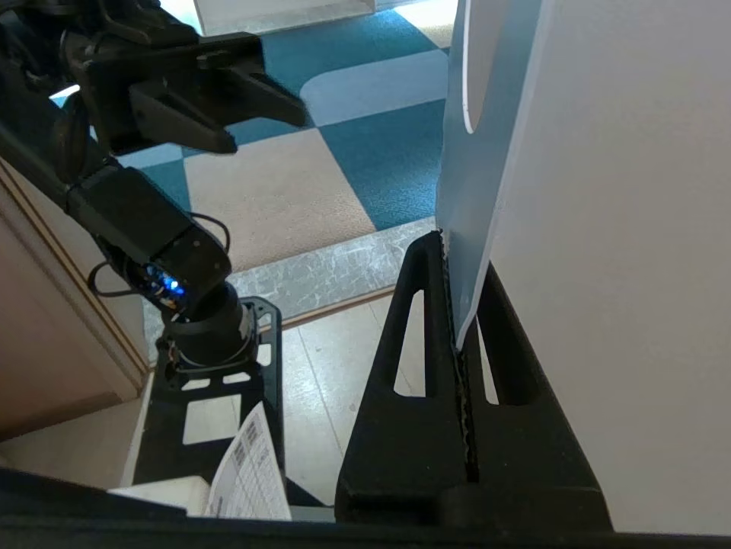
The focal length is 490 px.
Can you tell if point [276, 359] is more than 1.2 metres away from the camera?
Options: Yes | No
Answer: No
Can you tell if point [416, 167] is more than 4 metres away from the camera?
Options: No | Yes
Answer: No
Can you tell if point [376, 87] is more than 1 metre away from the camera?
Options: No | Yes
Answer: Yes
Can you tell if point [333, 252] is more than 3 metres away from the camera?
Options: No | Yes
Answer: No
